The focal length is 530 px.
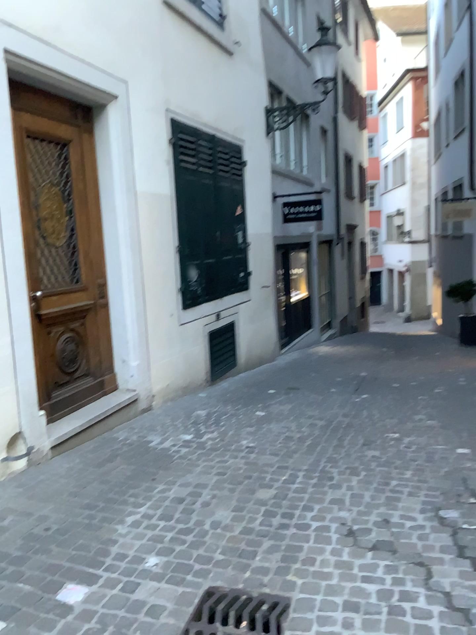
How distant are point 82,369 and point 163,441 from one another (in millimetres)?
993

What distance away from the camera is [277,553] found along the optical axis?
8.06 ft

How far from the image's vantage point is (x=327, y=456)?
366cm

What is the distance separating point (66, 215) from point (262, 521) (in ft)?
9.30

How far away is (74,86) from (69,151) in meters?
0.50

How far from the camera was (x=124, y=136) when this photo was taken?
468 cm

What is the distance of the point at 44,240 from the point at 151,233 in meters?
1.20

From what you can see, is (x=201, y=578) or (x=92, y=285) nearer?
(x=201, y=578)

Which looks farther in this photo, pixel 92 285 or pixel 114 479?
pixel 92 285

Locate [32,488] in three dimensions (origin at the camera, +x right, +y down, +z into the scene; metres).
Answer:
(-1.23, 1.07, 3.18)

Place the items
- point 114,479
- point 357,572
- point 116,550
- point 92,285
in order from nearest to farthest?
point 357,572 < point 116,550 < point 114,479 < point 92,285

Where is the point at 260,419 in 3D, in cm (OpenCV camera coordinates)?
(21, 96, 466)

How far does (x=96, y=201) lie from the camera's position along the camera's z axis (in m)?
4.67

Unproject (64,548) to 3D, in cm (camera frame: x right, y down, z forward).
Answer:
(-82, 114, 253)

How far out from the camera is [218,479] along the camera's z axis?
3.30 meters

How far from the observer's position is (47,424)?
12.8ft

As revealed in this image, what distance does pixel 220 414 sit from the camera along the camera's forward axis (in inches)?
190

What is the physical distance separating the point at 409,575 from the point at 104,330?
3315mm

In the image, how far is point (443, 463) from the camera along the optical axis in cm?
345

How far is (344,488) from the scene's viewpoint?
3.10 meters

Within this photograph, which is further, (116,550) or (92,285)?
(92,285)

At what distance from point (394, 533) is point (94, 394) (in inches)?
113

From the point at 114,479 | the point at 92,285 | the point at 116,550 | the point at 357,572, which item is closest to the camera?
the point at 357,572
